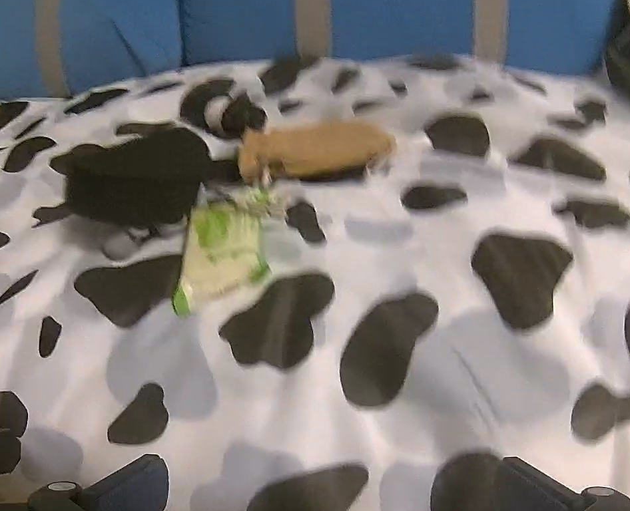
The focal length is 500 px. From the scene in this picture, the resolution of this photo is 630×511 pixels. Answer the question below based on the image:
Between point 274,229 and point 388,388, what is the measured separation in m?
0.158

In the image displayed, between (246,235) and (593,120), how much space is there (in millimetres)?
396

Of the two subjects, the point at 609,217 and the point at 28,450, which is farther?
the point at 609,217

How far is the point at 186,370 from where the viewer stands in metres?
0.275

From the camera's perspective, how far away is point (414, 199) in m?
0.379

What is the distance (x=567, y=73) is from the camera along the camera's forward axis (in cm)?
57.6

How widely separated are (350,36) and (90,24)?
1.202ft

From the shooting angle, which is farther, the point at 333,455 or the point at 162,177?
the point at 162,177

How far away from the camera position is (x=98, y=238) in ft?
1.270

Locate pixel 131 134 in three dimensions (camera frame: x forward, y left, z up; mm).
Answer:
(518, 201, 140)

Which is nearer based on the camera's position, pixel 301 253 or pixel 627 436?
pixel 627 436

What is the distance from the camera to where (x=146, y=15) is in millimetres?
625

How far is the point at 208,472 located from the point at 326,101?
1.373ft

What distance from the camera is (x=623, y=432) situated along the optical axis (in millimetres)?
220

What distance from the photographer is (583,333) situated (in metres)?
0.267

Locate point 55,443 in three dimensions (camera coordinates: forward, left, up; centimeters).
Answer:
(25.2, 15.6, -10.5)

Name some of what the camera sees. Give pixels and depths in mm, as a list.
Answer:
- green-and-white packet [221, 253]: 322 mm
- tan soft pouch [316, 147]: 428 mm
- cow-print bed cover [473, 291]: 298 mm

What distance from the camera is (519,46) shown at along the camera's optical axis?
570 mm
